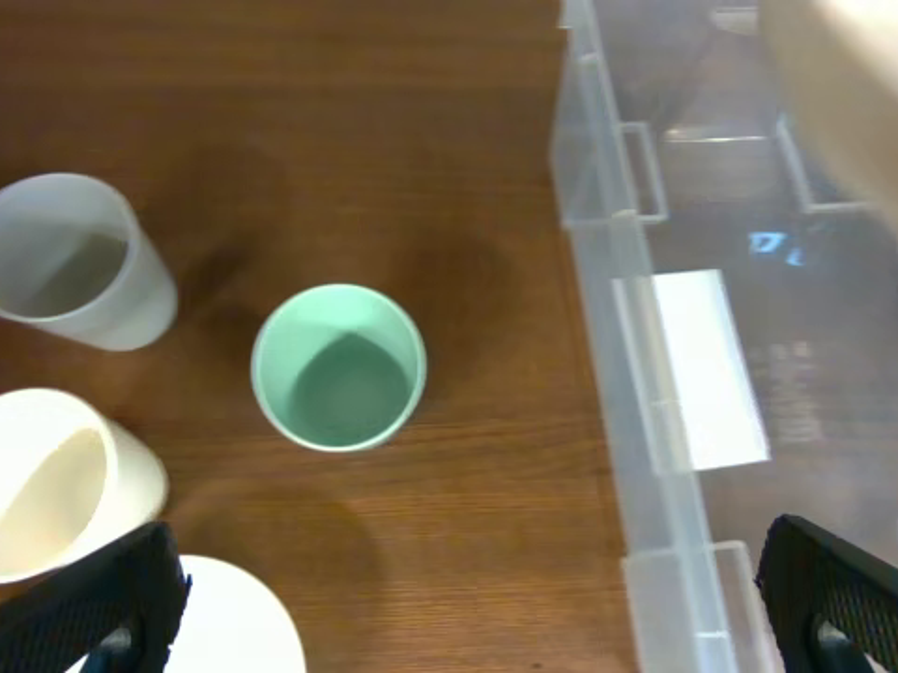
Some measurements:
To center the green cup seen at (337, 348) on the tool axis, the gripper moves 7.9 centimetres to the left and 8.3 centimetres down.
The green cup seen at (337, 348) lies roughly 26.0 centimetres from the fingertips.
